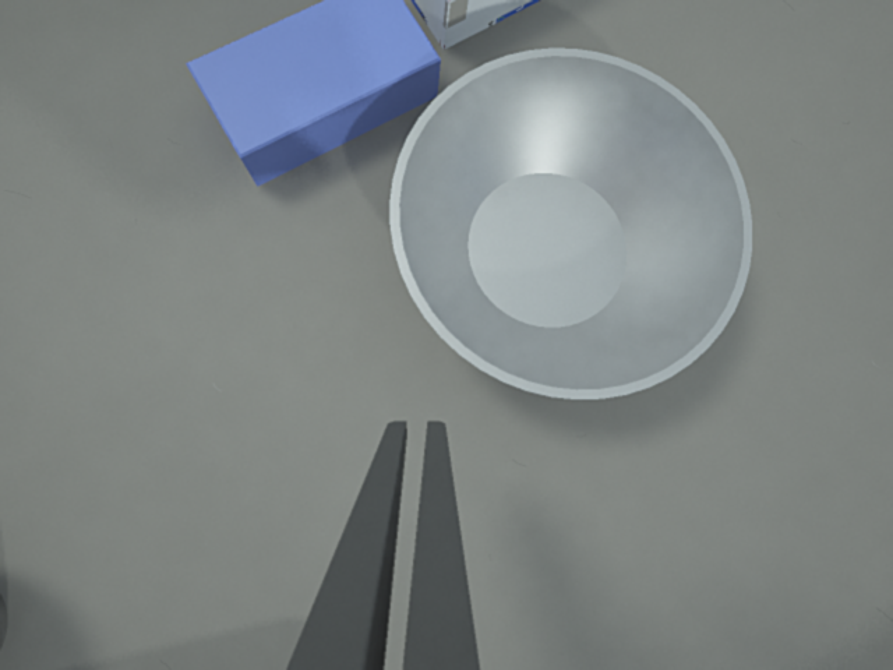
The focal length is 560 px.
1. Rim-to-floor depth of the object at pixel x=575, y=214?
34 mm.
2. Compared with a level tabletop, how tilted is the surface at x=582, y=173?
43 degrees.
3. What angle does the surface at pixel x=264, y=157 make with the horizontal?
90 degrees.
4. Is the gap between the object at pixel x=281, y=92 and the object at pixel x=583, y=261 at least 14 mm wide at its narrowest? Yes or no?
Yes.
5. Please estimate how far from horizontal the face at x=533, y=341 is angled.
46 degrees.
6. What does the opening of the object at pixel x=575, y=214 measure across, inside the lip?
114 mm.
